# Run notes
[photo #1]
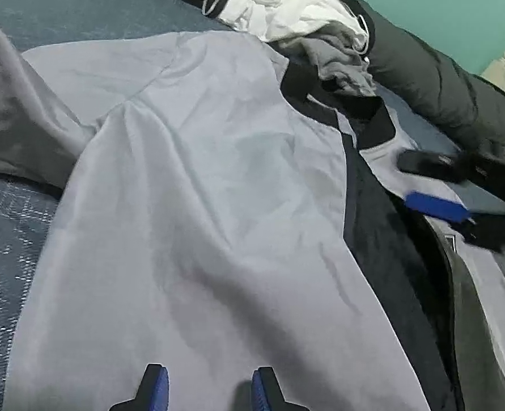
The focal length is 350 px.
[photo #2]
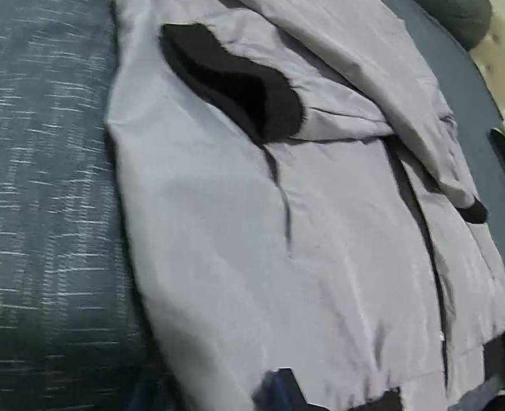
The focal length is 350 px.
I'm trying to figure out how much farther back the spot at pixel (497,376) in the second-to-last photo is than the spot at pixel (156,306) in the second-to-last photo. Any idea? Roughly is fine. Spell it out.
Eight centimetres.
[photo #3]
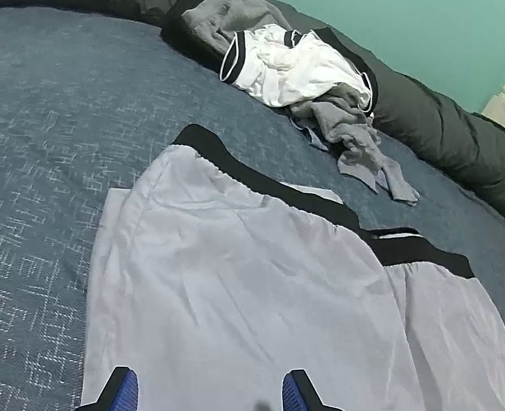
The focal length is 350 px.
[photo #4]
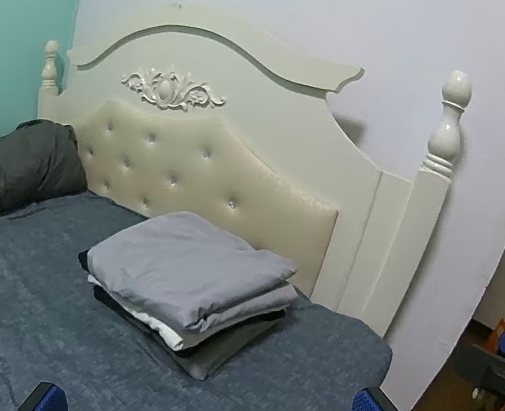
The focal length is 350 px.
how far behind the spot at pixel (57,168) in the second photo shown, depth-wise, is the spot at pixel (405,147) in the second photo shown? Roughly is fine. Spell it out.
Twenty-one centimetres.
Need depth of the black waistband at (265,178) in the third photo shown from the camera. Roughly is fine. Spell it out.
Thirty-one centimetres.
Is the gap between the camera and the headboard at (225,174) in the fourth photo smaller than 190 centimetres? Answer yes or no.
Yes.
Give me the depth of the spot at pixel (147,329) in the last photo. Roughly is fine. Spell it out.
Fifty-nine centimetres.
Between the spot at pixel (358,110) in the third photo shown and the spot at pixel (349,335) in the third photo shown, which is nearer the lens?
The spot at pixel (349,335) in the third photo shown.
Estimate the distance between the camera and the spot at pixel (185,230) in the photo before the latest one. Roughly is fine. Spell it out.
Twenty-one centimetres.
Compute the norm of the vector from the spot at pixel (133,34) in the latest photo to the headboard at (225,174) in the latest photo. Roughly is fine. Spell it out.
Fifty-four centimetres.
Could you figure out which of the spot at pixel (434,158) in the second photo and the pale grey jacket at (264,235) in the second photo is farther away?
The spot at pixel (434,158) in the second photo.
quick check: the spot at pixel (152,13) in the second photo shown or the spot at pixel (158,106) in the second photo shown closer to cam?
The spot at pixel (158,106) in the second photo shown.
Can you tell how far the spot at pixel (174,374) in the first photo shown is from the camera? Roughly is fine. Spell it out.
Twelve centimetres.
